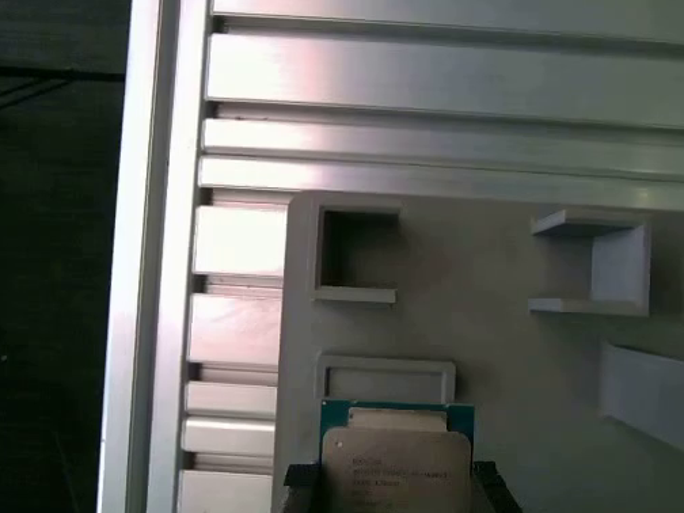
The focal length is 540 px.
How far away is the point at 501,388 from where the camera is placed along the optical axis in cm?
23.1

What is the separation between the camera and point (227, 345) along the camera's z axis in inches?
9.65

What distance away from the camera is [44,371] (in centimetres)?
109.1

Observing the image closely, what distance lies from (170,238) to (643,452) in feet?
0.760

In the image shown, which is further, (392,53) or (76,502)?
(76,502)

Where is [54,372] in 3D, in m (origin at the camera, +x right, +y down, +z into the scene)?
(-0.576, 0.234, 1.090)

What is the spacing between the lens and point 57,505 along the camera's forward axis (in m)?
1.071

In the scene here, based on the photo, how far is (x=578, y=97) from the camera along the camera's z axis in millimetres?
244

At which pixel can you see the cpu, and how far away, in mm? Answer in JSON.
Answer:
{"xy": [395, 485], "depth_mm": 148}

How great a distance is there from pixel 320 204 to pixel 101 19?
1.175 metres

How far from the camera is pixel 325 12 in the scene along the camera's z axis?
0.251 metres

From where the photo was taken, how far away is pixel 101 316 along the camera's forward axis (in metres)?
1.094

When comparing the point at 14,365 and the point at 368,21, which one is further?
the point at 14,365

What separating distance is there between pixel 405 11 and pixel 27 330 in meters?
1.109

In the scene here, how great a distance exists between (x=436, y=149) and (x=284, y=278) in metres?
0.090

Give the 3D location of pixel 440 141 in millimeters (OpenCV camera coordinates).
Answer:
(45, -52, 246)

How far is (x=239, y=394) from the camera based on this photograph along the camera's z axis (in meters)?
0.243
